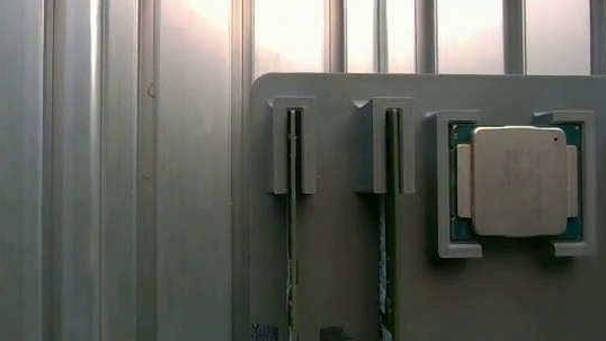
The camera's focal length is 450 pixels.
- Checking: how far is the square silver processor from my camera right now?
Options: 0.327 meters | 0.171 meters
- 0.171 meters
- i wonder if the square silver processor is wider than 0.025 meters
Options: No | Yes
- Yes
